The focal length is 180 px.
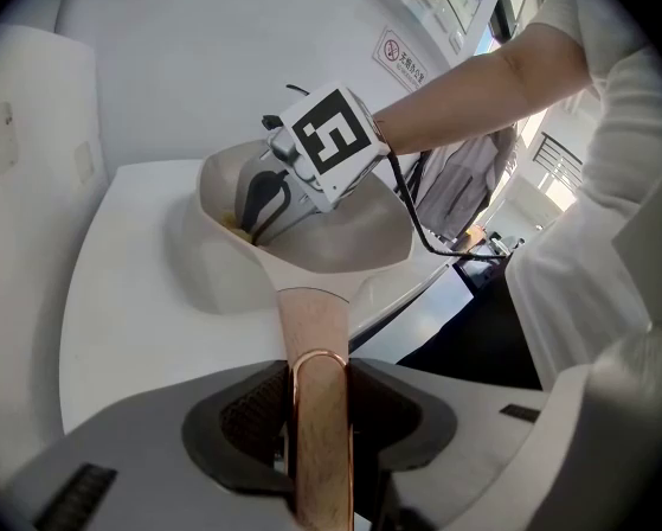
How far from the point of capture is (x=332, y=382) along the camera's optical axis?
0.274 feet

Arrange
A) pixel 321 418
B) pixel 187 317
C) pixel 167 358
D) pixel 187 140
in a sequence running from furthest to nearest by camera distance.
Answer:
pixel 187 140 > pixel 187 317 > pixel 167 358 > pixel 321 418

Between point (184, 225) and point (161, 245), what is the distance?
4.1cm

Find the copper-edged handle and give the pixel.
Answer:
(314,322)

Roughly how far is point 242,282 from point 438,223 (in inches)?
38.83

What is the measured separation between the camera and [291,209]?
0.200 m

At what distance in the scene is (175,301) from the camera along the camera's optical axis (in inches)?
4.92

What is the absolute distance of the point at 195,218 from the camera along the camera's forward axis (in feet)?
0.630

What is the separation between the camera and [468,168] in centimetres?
68.1

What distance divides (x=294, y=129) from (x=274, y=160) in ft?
0.170

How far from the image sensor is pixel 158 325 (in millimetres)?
105

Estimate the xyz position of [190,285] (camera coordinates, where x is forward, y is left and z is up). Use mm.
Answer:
(141, 135, -18)

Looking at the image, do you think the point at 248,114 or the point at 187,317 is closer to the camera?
the point at 187,317

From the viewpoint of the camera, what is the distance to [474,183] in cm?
68.1

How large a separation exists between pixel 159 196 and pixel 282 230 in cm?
19.6

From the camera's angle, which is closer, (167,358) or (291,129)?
(167,358)

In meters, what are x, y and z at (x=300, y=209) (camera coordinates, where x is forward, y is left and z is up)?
(0.200, 0.035, 0.066)

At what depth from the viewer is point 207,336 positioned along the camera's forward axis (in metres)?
0.123
